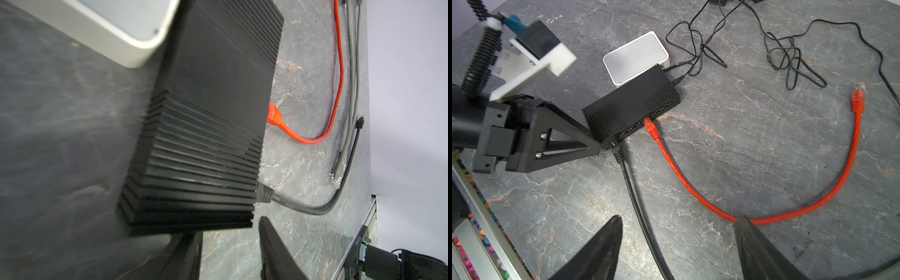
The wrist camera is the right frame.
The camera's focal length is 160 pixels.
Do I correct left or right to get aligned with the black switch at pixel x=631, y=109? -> left
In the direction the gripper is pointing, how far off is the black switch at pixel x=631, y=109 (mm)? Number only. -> 168
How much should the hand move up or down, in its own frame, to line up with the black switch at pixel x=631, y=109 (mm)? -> up by 12
